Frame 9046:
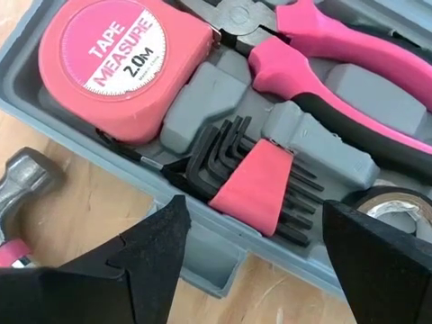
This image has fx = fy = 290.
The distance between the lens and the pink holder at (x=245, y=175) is 0.111 m.
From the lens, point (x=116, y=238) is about 0.073 m away.
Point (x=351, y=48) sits 0.127 m from the camera.
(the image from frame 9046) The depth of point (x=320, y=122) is 0.121 m.
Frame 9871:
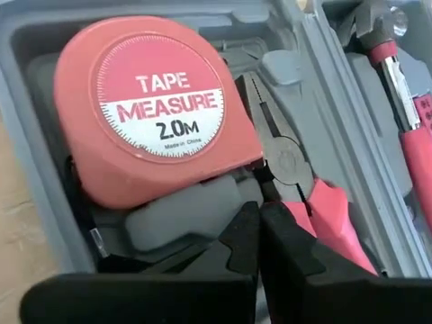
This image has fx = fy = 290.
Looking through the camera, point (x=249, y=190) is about 0.102 m away.
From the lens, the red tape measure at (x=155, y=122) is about 0.081 m away.
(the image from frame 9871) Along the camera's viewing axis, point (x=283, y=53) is 0.120 m out.
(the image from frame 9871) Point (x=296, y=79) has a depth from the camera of 0.120 m.
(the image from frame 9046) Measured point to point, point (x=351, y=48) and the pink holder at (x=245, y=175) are 0.075 m apart.
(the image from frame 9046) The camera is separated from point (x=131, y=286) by 0.060 m.
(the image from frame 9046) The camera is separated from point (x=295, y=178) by 0.121 m.
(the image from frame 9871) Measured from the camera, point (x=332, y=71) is 0.125 m away.
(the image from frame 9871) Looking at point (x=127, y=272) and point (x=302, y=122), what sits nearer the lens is point (x=127, y=272).
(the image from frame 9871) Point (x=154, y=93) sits 0.083 m from the camera.
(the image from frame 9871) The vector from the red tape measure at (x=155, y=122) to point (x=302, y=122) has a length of 0.064 m.
